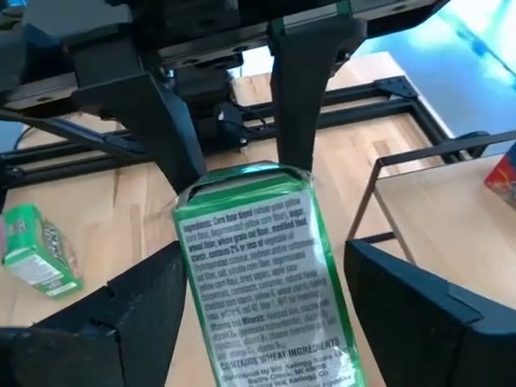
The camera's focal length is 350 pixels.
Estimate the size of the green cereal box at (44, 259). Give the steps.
True size ≈ 13.3 cm
Edges: (2, 220), (76, 290)
Size in the image = sqrt((76 - 2)^2 + (290 - 220)^2) = 102 px
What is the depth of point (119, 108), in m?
0.116
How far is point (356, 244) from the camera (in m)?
0.100
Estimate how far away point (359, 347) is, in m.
0.414
